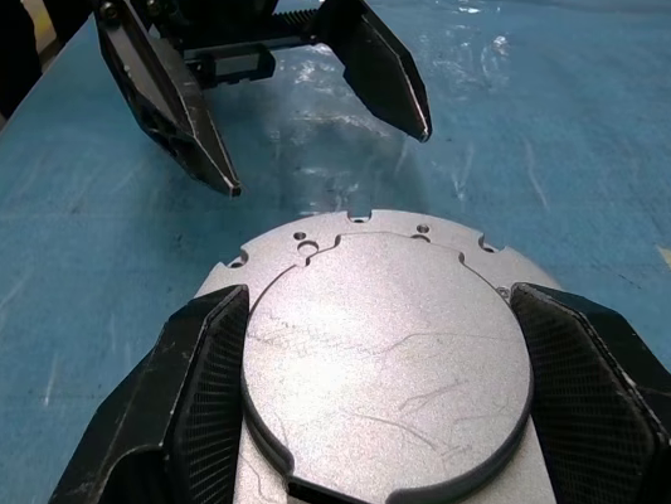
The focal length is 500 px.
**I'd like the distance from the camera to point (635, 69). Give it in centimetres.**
28 centimetres.

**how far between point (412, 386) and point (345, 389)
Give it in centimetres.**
1 centimetre.

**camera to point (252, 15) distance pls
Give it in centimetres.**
19 centimetres.

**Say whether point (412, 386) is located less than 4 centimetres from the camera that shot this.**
No.

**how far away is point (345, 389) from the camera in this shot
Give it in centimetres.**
8 centimetres.

